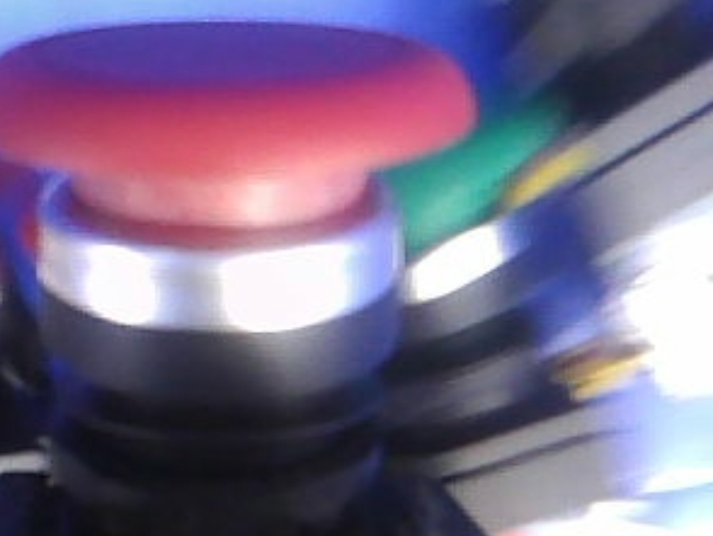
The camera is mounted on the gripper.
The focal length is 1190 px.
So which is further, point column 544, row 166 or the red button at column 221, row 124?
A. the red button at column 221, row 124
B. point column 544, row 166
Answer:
B
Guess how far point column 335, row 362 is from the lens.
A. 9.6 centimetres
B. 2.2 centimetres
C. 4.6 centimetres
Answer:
A
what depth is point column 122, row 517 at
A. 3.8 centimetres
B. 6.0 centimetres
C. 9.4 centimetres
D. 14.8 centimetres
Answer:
C
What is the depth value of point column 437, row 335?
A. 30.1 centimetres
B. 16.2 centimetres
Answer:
B
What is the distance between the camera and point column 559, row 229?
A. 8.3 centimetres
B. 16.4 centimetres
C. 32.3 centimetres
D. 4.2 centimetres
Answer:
B
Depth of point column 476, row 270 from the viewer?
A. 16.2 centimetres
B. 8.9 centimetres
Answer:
A
